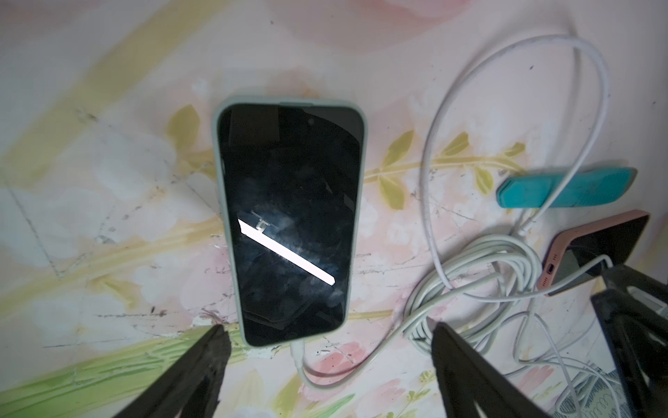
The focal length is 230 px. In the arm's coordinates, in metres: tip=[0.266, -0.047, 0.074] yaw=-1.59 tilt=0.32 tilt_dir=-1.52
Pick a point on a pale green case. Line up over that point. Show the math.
Pale green case: at (237, 99)
Spot straight below the gripper: (302, 256)
Offset right in the picture: about -0.023 m
Offset up in the picture: about 0.082 m
Picture right, in the arm's axes = (cos(yaw), sin(yaw)) = (cos(-1.59), sin(-1.59)) = (-0.019, -1.000)
Picture up, in the arm's axes = (-sin(yaw), cos(yaw)) = (1.000, -0.019)
Move = offset right * picture right + offset up * picture up = -0.023 * (-0.019, -1.000) + 0.082 * (1.000, -0.019) = (0.082, 0.021) m
Target = tip + move = (0.266, -0.047) + (0.082, 0.021) = (0.348, -0.026) m
Length of the move = sqrt(0.082^2 + 0.021^2) = 0.085 m
Lined up before the move (within 0.02 m)? 0.085 >= 0.02, so no
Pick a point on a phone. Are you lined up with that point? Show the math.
Phone: at (288, 145)
Spot straight below the gripper: (302, 256)
Offset right in the picture: about -0.003 m
Offset up in the picture: about 0.062 m
Picture right, in the arm's axes = (cos(yaw), sin(yaw)) = (cos(-1.59), sin(-1.59)) = (-0.019, -1.000)
Picture up, in the arm's axes = (-sin(yaw), cos(yaw)) = (1.000, -0.019)
Move = offset right * picture right + offset up * picture up = -0.003 * (-0.019, -1.000) + 0.062 * (1.000, -0.019) = (0.062, 0.002) m
Target = tip + move = (0.266, -0.047) + (0.062, 0.002) = (0.328, -0.045) m
Length of the move = sqrt(0.062^2 + 0.002^2) = 0.062 m
Lined up (within 0.02 m)? 0.062 >= 0.02, so no
